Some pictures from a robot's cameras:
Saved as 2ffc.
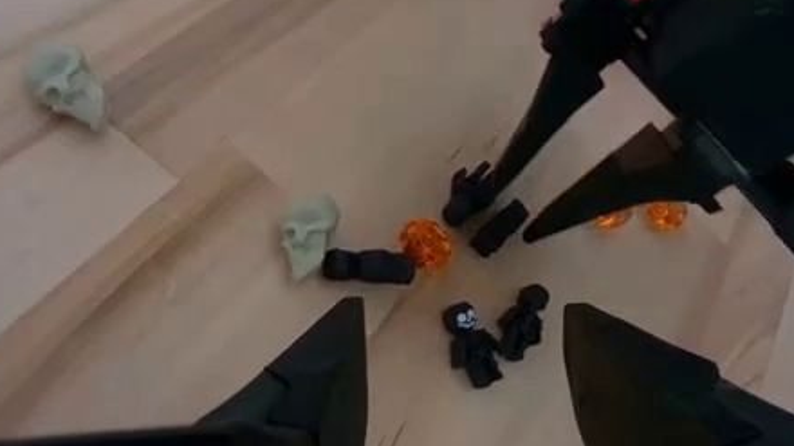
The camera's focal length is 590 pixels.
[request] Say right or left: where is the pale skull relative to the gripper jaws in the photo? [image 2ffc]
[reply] left
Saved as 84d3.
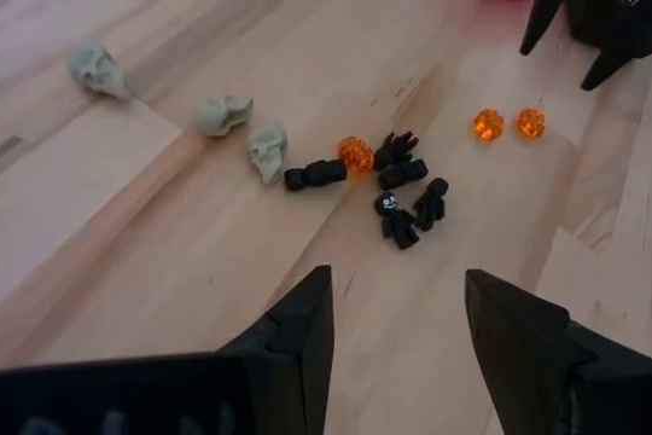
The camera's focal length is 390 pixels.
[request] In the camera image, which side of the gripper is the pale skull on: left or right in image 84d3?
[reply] left
